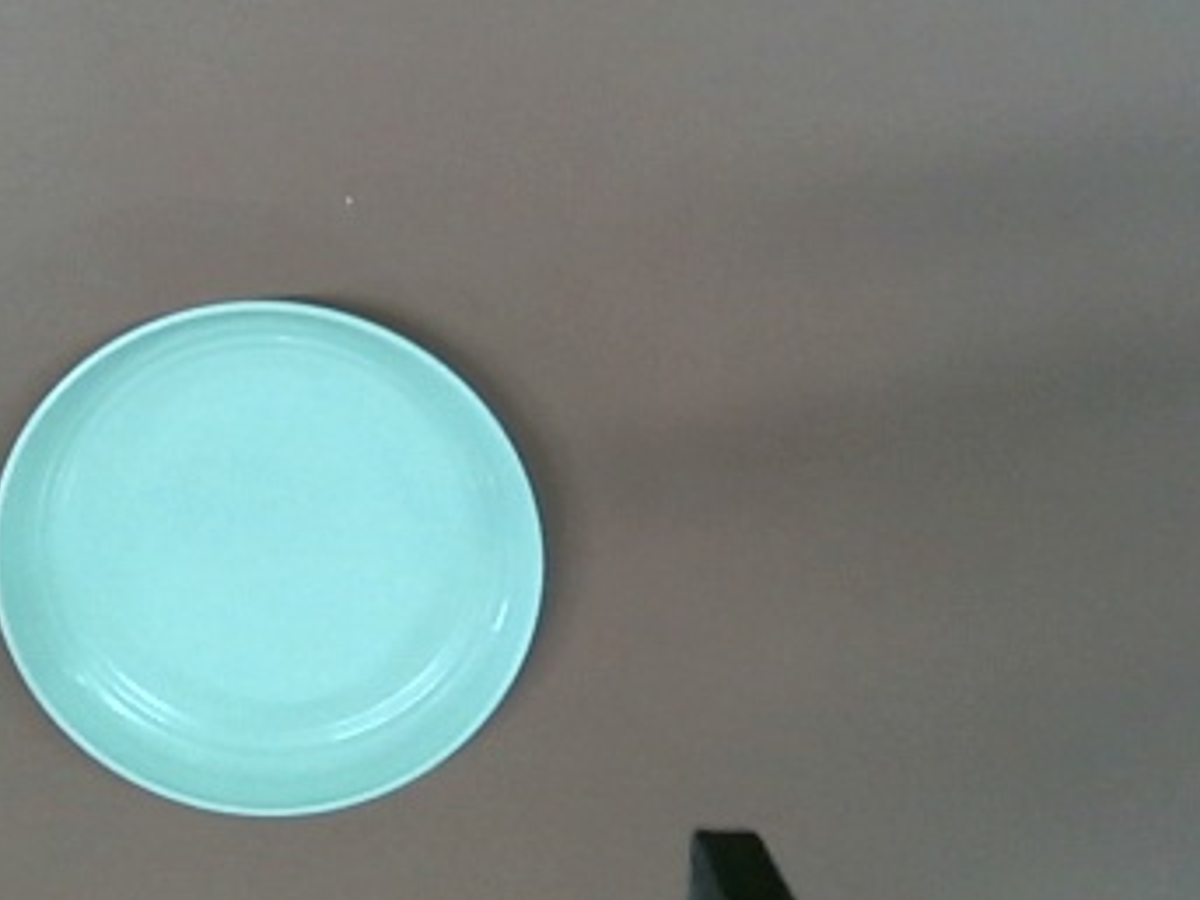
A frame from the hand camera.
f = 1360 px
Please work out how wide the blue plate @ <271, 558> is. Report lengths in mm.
197 mm
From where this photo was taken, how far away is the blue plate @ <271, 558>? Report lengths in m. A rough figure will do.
0.51 m
